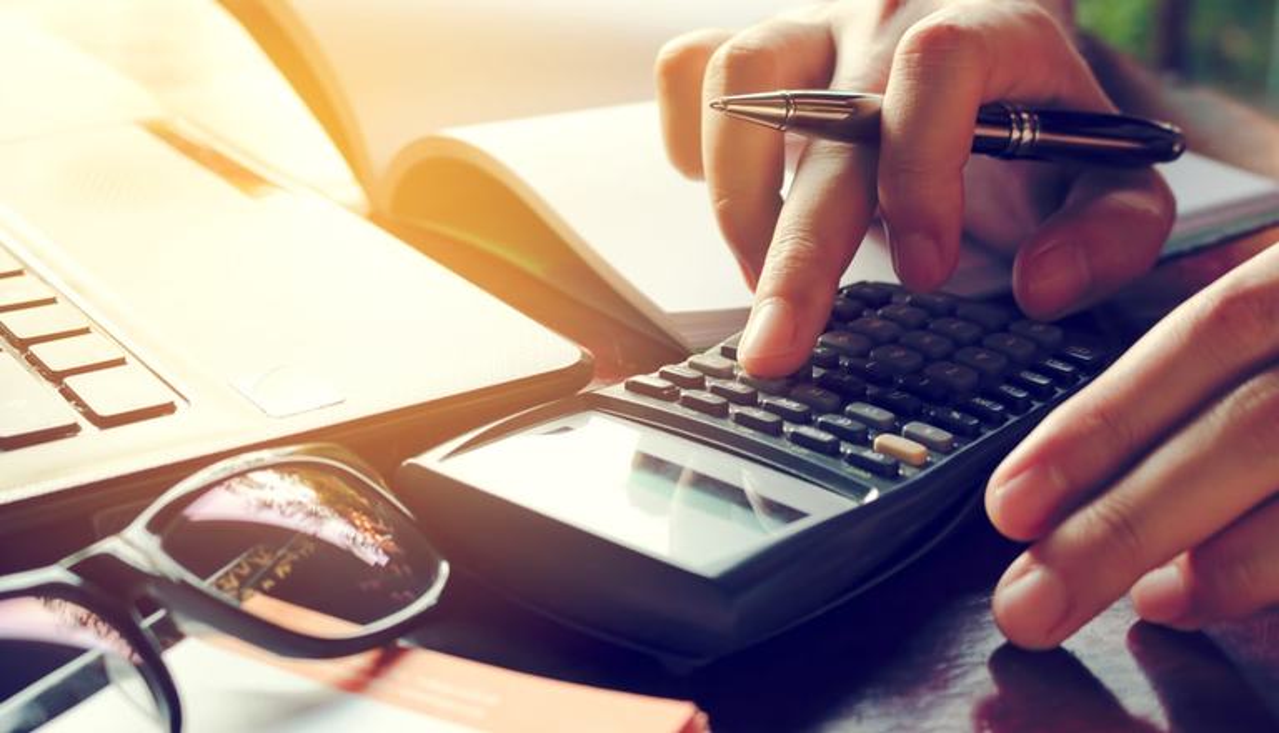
Quick check: how far is the eyeglass lens at 305,547 from the calculator at 751,473, in centimeters? Answer in JSON. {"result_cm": 8.0}
Quick one: the calculator at 751,473 or the pen at 988,134, which is farther out from the camera? Answer in JSON. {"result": "pen"}
From the camera's point of view, is the eyeglass lens at 305,547 or the calculator keypad at 885,380 farther away? Answer in JSON. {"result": "calculator keypad"}
Can you estimate how far the pen at 988,134 is from the calculator keypad at 885,380, in centimeters? Answer in JSON. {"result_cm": 9.4}
Depth of the calculator display screen at 645,487 from the viewer, in centimeters? Answer in JSON. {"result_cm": 36.3}
depth of the spot at pixel 528,35
Give it in centimeters. Answer in JSON. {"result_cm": 64.5}
depth of the spot at pixel 303,92 relative to the spot at pixel 1116,247, how much more
Give it in centimeters. Answer in JSON. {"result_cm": 11.7}
From where this photo was taken, how far away is the spot at pixel 532,97, in centimeters? Answer in JSON. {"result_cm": 63.5}
